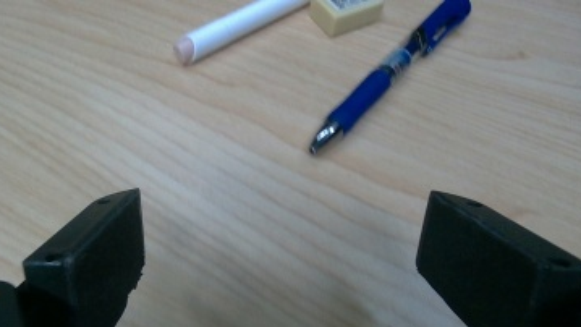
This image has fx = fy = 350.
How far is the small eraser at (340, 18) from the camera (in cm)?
19.1
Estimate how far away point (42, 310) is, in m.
0.064
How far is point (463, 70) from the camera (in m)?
0.176
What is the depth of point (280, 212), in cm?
13.6
